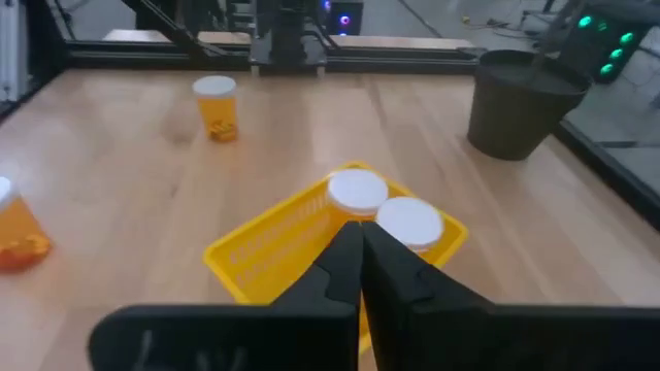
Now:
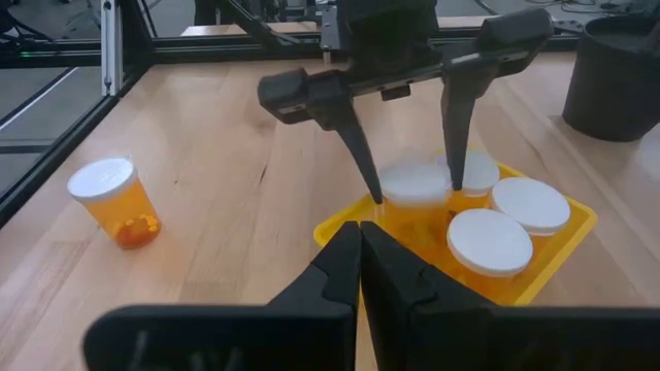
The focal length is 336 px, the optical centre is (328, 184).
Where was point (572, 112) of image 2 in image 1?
[473, 133]
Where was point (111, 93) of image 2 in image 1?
[12, 99]
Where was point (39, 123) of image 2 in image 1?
out of view
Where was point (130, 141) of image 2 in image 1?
[28, 153]
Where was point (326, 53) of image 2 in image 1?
[254, 66]
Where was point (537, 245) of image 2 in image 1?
hidden
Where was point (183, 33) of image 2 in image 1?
[105, 37]
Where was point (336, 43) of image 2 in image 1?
[265, 58]
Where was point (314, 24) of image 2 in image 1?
[247, 35]
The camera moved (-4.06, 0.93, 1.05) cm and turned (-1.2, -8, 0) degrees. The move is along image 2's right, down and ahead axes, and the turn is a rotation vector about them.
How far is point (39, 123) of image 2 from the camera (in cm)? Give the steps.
Match in image 1: out of view, so can't triangulate
Depth by eye: about 200.9 cm
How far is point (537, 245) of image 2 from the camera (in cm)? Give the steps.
Match in image 1: hidden, so can't triangulate
Depth by eye: about 20.3 cm
